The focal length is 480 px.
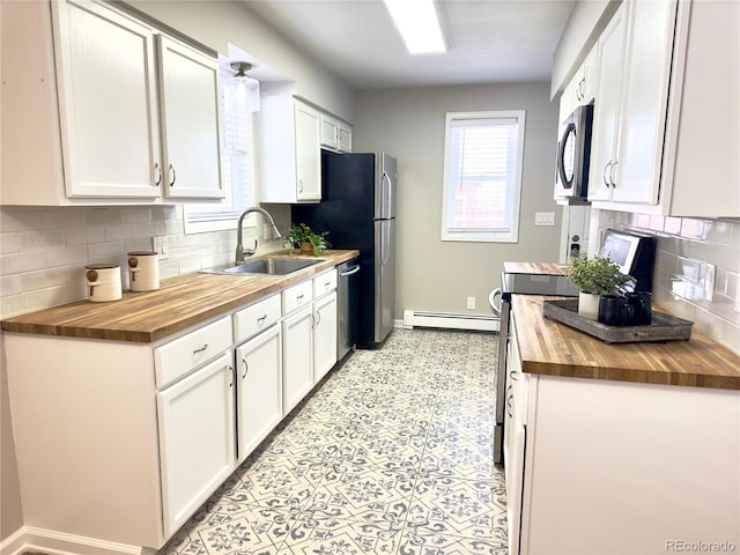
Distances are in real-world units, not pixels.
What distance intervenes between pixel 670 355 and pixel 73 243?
2.19 metres

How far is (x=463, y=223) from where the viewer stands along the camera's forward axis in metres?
4.75

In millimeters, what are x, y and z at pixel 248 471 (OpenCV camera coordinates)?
(-597, 948, 2352)

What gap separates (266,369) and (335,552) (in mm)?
950

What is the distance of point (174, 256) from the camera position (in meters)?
2.61

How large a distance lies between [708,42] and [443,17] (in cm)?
189

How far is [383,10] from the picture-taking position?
277cm

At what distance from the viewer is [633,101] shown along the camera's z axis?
5.22 ft

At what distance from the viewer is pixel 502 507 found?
2080mm

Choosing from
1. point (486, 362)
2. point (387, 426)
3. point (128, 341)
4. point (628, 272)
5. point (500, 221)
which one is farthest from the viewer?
point (500, 221)

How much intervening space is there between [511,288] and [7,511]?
2.28 m

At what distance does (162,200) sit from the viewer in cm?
208

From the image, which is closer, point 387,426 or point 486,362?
point 387,426

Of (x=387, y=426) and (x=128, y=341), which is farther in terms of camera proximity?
(x=387, y=426)

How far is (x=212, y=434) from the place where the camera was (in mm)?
2000

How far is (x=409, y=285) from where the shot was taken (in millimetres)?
4930

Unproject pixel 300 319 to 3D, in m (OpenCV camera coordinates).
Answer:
(-0.42, 0.25, 2.90)

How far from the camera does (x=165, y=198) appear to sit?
2098 mm

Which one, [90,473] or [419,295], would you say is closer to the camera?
[90,473]

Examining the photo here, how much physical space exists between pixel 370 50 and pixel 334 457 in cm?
277

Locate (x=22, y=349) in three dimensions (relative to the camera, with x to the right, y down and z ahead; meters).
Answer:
(-1.22, 0.25, 1.69)

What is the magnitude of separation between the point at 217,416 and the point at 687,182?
1884 millimetres

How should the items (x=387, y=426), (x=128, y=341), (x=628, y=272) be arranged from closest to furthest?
(x=128, y=341)
(x=628, y=272)
(x=387, y=426)
